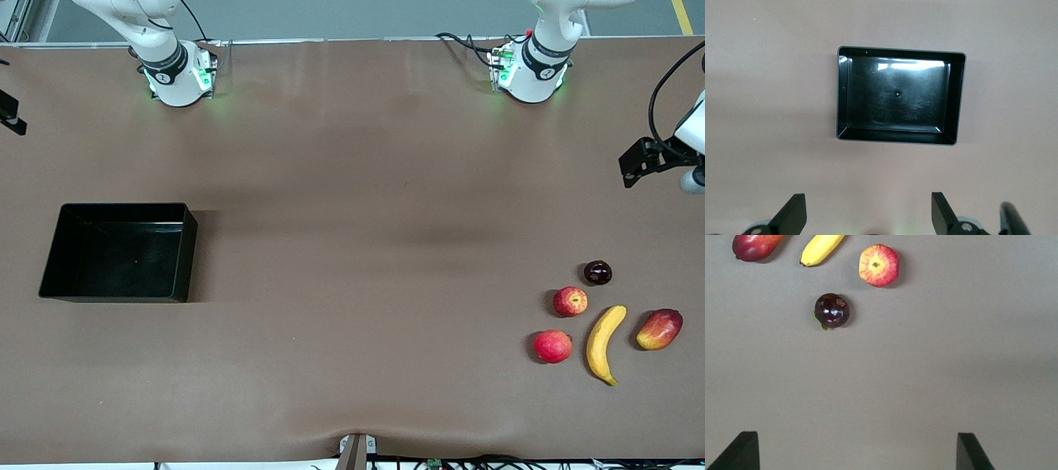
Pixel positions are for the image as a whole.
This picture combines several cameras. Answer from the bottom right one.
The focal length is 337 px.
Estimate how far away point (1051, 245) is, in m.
0.555
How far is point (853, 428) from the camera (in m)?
0.638
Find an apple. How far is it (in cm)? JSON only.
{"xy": [878, 264], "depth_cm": 53.4}
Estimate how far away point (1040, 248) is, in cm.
55.7
